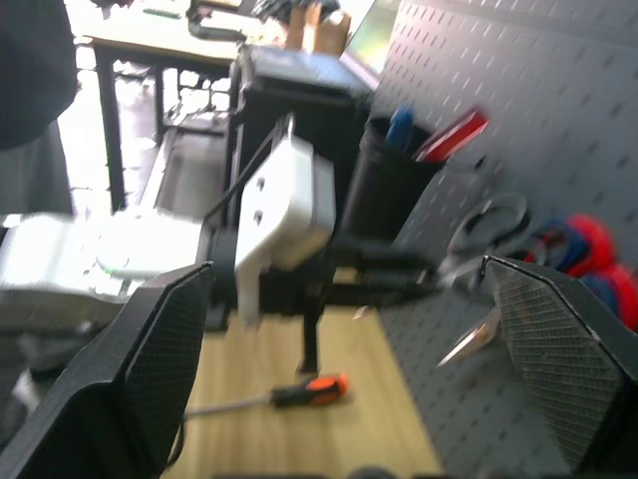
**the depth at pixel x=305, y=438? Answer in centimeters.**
Looks like 41.2 centimeters.

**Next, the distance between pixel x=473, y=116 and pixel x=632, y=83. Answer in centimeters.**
I'd say 11.0 centimeters.

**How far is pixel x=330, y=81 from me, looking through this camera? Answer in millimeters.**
The camera is 784 millimeters from pixel x=330, y=81.

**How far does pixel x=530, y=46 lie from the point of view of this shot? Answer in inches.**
It's 12.7 inches away.

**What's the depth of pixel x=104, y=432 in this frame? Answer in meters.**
Somewhere near 0.062 meters.

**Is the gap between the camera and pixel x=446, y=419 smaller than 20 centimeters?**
No.

